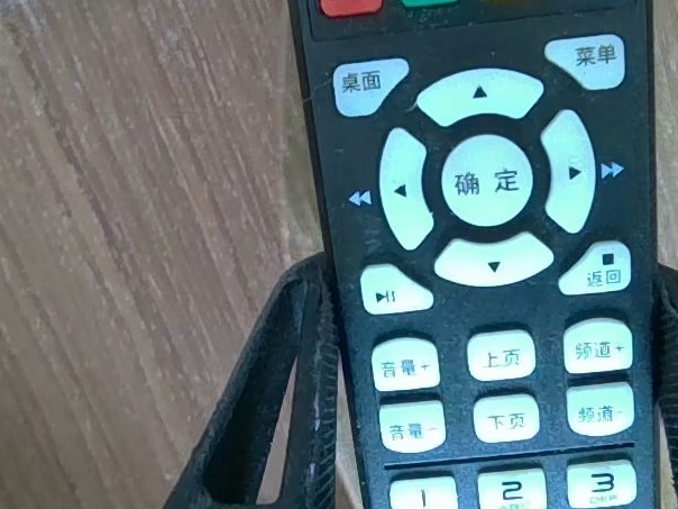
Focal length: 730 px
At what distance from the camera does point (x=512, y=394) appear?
4.3 inches
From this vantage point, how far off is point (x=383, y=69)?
4.1 inches
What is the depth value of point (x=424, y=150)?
4.1 inches
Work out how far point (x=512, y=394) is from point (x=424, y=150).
1.6 inches
